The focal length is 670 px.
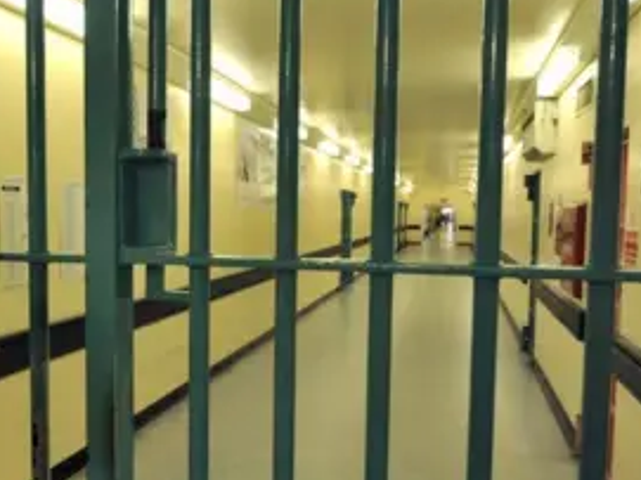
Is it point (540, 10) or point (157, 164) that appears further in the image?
point (540, 10)

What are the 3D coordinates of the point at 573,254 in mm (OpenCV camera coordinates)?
(1496, 96, 4547)

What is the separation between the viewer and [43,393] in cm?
137

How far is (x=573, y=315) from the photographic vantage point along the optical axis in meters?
4.63

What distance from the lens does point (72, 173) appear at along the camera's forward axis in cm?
359

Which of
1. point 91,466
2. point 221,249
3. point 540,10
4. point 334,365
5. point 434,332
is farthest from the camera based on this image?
point 434,332

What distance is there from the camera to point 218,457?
4.20 metres

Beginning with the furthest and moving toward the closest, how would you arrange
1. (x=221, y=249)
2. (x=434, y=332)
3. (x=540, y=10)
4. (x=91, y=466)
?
1. (x=434, y=332)
2. (x=221, y=249)
3. (x=540, y=10)
4. (x=91, y=466)

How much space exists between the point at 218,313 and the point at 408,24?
10.2 ft

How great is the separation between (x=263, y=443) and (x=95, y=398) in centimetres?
350

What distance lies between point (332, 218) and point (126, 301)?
11.1m

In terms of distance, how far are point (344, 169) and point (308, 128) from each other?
5.95 m

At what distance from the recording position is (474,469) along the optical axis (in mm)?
1225

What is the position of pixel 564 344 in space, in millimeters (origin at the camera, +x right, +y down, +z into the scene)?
(1649, 744, 5175)

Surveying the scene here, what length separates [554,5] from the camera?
391cm

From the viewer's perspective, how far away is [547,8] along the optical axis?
3.95 meters

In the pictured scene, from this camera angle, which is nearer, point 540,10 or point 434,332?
point 540,10

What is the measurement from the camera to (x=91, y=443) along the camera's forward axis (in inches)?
47.8

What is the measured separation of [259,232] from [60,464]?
392 cm

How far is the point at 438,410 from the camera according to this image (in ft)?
17.9

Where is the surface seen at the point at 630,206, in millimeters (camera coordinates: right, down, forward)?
(1433, -151, 3609)

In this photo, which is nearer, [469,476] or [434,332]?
[469,476]

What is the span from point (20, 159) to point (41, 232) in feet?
6.71
